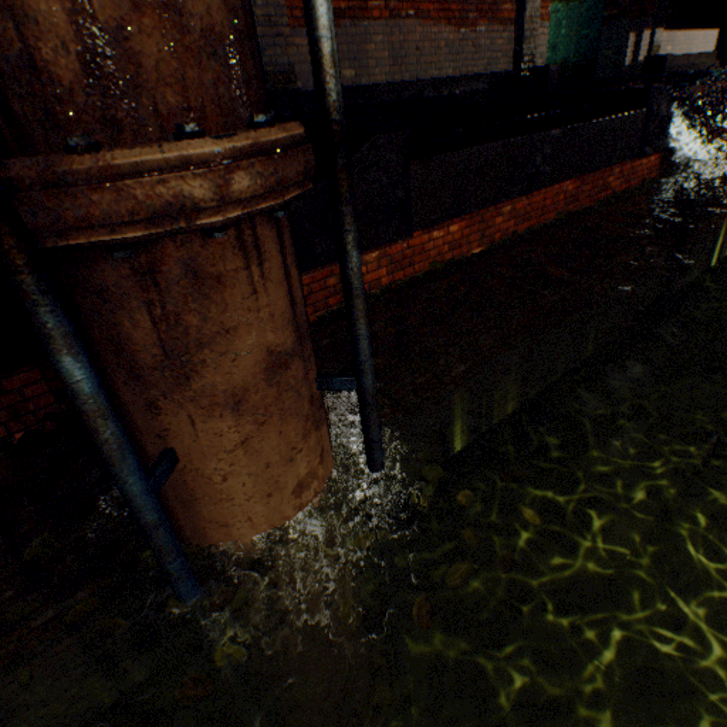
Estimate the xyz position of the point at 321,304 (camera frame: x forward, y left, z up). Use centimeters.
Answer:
(442, 40, 57)

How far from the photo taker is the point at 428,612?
1.83m

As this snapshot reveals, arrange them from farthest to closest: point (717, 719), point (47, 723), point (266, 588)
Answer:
point (717, 719), point (47, 723), point (266, 588)

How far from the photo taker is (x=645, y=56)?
34.0 ft

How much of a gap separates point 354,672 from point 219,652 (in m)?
1.93

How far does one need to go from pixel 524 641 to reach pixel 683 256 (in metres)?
9.51

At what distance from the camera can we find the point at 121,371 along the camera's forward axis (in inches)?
68.6

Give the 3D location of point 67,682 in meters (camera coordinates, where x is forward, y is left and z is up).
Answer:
(4.12, 2.63, -2.84)

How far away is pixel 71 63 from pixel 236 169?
47cm

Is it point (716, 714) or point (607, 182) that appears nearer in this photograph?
point (716, 714)

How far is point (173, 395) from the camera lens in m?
1.78

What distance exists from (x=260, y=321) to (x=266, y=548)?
3.93 ft

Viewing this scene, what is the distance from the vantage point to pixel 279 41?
209 inches

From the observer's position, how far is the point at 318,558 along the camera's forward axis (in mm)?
2105

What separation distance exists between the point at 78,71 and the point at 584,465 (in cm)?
782

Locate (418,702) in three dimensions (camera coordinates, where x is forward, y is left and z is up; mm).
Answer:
(4857, -589, -3636)

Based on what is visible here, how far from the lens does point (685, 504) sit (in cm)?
676

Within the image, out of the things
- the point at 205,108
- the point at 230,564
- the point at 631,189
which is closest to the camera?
the point at 205,108

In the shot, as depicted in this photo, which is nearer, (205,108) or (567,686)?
(205,108)

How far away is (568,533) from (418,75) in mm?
7101

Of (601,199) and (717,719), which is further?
(601,199)

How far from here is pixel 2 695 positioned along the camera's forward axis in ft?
12.4

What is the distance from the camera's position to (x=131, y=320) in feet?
5.29
